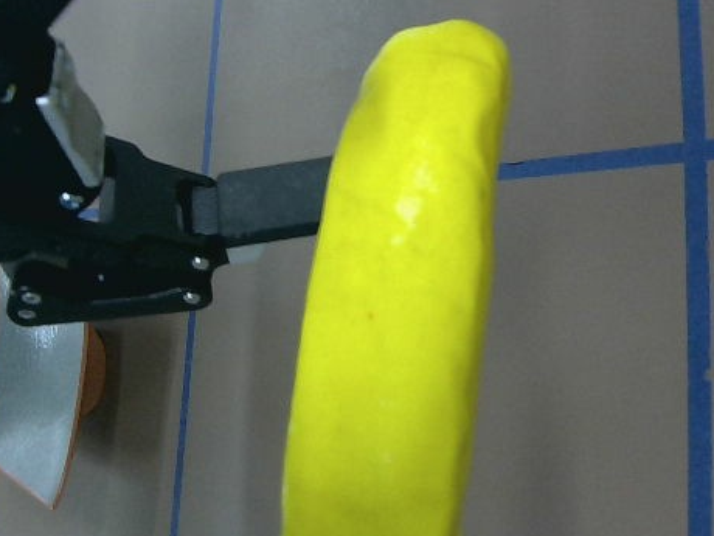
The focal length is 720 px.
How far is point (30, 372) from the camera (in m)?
0.703
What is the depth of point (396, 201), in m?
0.135
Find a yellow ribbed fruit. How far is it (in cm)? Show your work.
Pixel: (399, 292)
Edges: (309, 289), (486, 308)
Apparent span = sqrt((486 - 309)^2 + (308 - 289)^2) = 178 px
Physical span: about 3.4 cm
Depth = focal length * physical span / apparent span = 720 * 3.4 / 178 = 13.8 cm
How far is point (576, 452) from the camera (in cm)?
36.4
